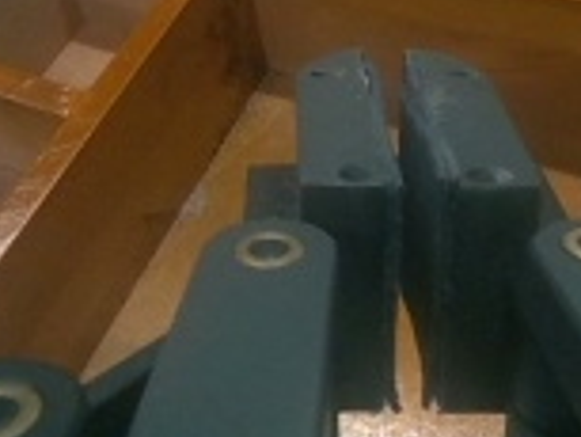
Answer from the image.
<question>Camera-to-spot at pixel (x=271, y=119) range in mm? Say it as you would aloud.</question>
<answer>Two hundred twenty-four millimetres</answer>
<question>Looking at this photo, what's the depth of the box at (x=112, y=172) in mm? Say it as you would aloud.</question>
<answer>One hundred seventy-eight millimetres</answer>
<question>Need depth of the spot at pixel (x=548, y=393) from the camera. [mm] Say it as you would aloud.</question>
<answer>Seventy-nine millimetres</answer>
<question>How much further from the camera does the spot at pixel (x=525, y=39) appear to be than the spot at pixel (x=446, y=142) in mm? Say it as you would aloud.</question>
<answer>Ninety-eight millimetres</answer>
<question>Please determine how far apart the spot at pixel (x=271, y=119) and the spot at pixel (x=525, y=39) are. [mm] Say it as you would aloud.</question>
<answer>Seventy-three millimetres</answer>
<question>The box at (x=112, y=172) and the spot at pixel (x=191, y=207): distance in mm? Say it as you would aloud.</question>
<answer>Thirty-seven millimetres</answer>
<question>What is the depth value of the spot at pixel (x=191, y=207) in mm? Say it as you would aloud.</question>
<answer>Two hundred eleven millimetres</answer>
